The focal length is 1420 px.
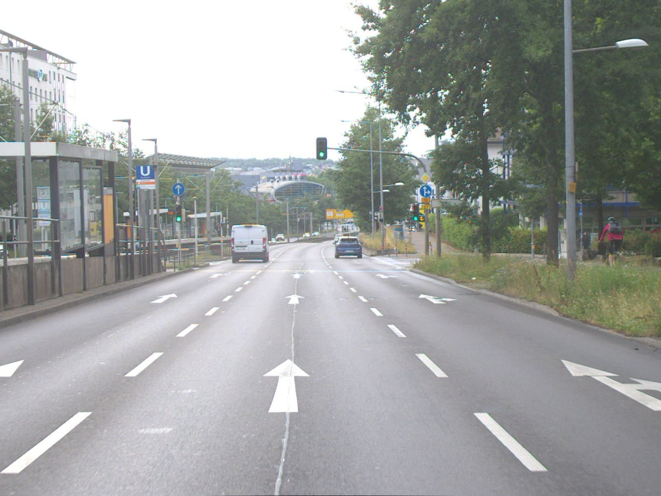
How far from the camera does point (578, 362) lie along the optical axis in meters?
16.9

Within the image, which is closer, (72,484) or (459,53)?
(72,484)

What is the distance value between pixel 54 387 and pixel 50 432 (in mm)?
2945

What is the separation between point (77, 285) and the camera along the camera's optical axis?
32214 mm

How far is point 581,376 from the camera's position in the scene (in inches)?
599

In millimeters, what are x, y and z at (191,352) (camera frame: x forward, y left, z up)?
(17930, 1754, -1315)

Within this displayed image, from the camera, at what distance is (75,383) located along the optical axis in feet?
46.4

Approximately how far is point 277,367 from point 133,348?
322 centimetres

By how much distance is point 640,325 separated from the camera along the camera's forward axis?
2150 cm

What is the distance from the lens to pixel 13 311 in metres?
25.1

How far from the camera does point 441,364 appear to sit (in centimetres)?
1648

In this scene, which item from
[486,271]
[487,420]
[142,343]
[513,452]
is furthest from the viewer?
[486,271]

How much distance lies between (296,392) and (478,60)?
26.4 m

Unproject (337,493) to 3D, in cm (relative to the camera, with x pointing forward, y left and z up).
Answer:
(831, -4, -143)

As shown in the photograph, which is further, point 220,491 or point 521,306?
point 521,306

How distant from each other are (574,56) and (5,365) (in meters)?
19.8

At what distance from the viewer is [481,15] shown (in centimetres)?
3143

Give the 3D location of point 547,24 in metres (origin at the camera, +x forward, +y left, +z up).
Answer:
(31.96, -4.89, 5.01)

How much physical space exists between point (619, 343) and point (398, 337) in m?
3.19

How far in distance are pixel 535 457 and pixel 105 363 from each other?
7.91 metres

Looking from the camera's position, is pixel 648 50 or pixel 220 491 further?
pixel 648 50

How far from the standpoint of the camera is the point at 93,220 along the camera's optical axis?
35.0 metres

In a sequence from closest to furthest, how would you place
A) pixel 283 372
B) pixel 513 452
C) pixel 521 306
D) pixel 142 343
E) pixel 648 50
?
pixel 513 452, pixel 283 372, pixel 142 343, pixel 521 306, pixel 648 50
